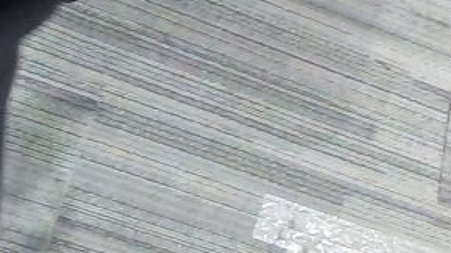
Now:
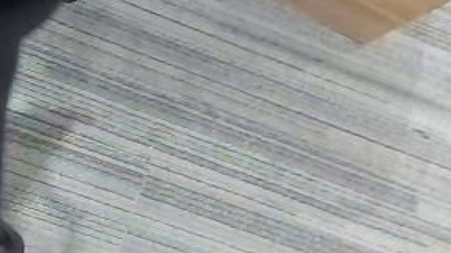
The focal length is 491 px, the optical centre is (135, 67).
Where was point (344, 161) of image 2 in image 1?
[303, 91]
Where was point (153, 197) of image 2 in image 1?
[107, 123]
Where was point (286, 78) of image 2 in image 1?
[247, 9]
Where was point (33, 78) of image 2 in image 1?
out of view
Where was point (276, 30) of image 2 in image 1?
out of view
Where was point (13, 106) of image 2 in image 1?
out of view
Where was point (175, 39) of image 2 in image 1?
out of view
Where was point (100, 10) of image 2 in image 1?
out of view
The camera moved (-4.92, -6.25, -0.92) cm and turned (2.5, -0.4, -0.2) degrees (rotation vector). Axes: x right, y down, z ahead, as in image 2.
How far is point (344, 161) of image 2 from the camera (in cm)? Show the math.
Same point in image 1: (303, 91)
Lens distortion: small
Without the rotation = (303, 91) rotated by (-2.5, 0.4, 0.2) degrees = (307, 113)
Disparity in y = 113 - 161 = -48 px
Pixels from centre = 113 - 67 = 46 px
Depth = (focal length × move down - pixels from centre × move ahead) / disparity = (491 × (-6.25) - 46 × (-0.92)) / (-48) = (-3068.75 - (-42.32)) / (-48) = -3026.43 / (-48) = 63.1 cm
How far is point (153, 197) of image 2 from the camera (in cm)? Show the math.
Same point in image 1: (107, 123)
Lens distortion: small
Without the rotation = (107, 123) rotated by (-2.5, 0.4, 0.2) degrees = (110, 145)
Disparity in y = 145 - 197 = -52 px
Pixels from centre = 145 - 67 = 78 px
Depth = (focal length × move down - pixels from centre × move ahead) / disparity = (491 × (-6.25) - 78 × (-0.92)) / (-52) = (-3068.75 - (-71.76)) / (-52) = -2996.99 / (-52) = 57.6 cm
